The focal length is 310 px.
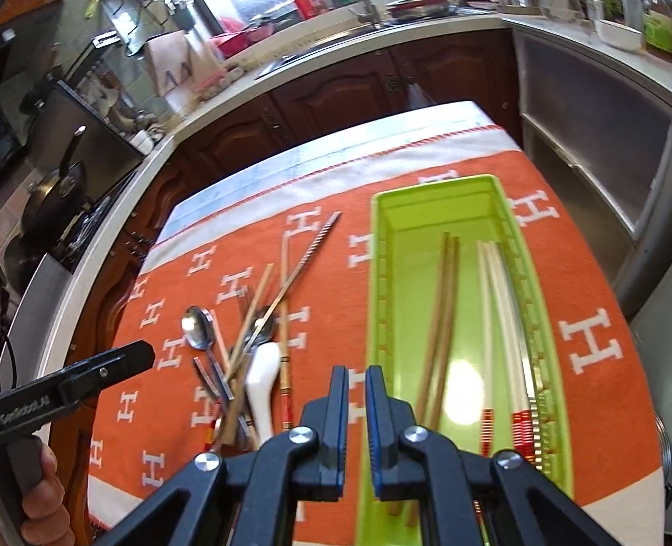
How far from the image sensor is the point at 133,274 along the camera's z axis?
62.1cm

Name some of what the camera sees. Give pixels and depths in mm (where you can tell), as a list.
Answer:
- sink [304, 52]
- green tray [404, 261]: 279 mm
- pan [55, 191]

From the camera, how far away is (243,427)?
0.23 meters

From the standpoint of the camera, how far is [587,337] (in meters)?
0.17

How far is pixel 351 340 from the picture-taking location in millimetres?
253

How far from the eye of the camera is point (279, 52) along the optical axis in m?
1.07

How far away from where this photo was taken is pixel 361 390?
0.731 feet

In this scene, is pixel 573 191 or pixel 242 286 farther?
pixel 573 191

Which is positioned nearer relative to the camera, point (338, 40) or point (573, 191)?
point (573, 191)

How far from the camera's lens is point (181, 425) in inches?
10.48

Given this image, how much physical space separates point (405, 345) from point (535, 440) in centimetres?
12.4

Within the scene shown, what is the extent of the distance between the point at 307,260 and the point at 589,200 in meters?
0.70

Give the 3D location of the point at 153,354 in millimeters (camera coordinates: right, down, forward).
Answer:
(-120, 50, 168)

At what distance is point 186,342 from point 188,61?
4.066 feet

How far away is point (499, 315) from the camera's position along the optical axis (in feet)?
0.68

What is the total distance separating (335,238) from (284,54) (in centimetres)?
121.2

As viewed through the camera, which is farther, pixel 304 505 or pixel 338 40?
pixel 338 40

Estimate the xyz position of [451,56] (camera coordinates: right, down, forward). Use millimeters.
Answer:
(317, -633, 671)
